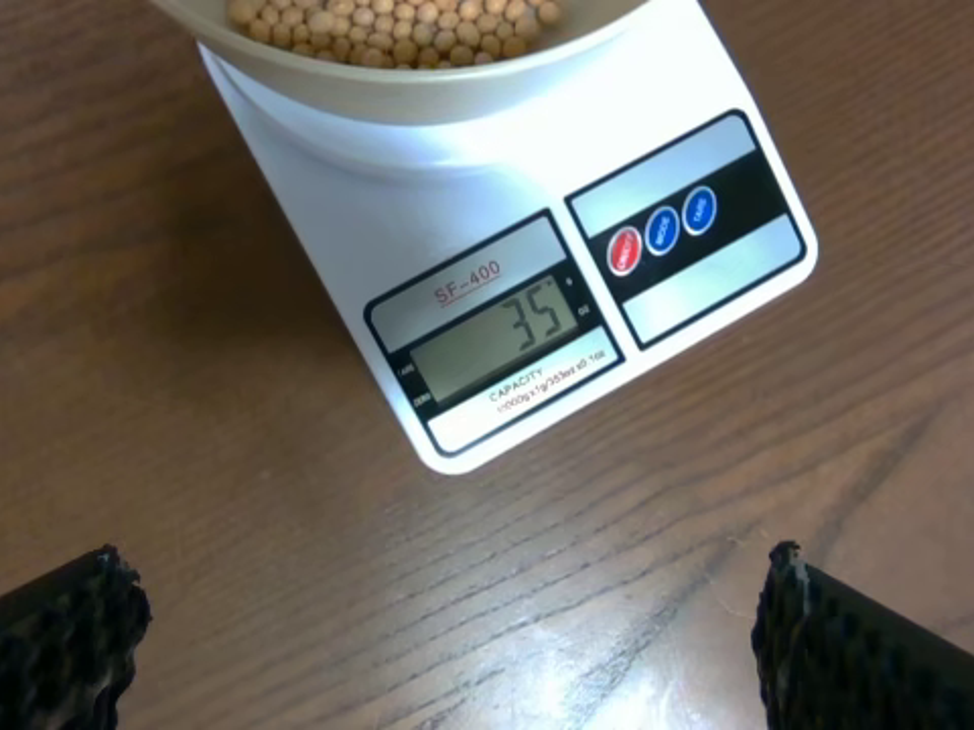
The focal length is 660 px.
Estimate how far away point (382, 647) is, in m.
0.22
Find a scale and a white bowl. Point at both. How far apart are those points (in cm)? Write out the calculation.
Scale: at (542, 240), depth ~ 21.3 cm
White bowl: at (390, 98), depth ~ 13.9 cm
Gap across the image ~ 4.5 cm
Depth gap = 21.3 - 13.9 = 7.4 cm
Straight-line distance = sqrt(gap across the image**2 + depth gap**2) = sqrt(4.5**2 + 7.4**2) = 8.7 cm
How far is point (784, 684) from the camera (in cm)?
9.3
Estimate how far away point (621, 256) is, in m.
0.22
